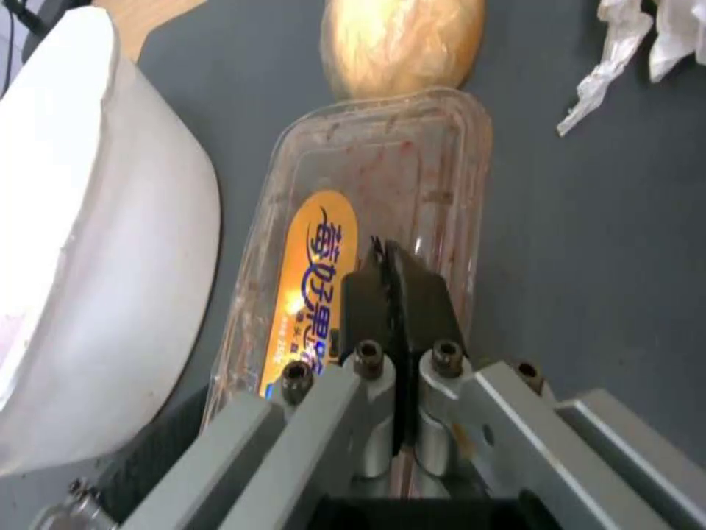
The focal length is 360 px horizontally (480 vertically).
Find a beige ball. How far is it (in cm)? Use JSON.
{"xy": [386, 48], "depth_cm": 15.8}
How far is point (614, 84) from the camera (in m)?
0.144
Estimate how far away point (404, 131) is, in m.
0.153
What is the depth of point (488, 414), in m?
0.074
